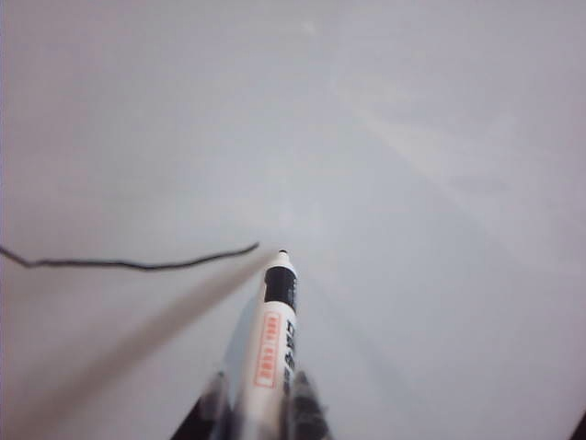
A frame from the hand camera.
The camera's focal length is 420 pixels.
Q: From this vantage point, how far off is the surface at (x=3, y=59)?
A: 171mm.
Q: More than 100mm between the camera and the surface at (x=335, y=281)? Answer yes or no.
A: Yes.
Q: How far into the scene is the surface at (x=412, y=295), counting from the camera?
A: 208mm.
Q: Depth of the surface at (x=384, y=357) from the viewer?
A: 221mm.
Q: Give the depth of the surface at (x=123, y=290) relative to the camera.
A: 199mm.
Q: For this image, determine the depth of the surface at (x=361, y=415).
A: 230mm.
